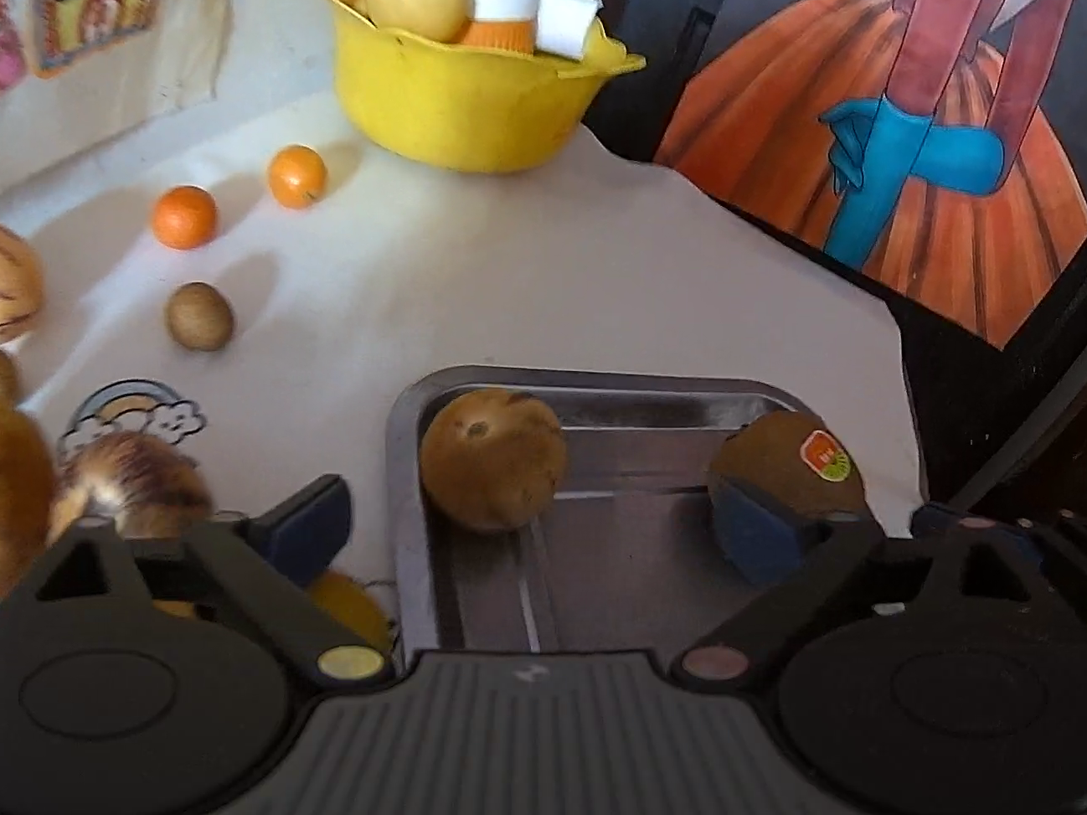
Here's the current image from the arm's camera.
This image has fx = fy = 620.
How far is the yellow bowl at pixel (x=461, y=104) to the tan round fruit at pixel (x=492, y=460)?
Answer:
222 millimeters
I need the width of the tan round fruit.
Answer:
49 millimeters
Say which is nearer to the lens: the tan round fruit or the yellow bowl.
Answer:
the tan round fruit
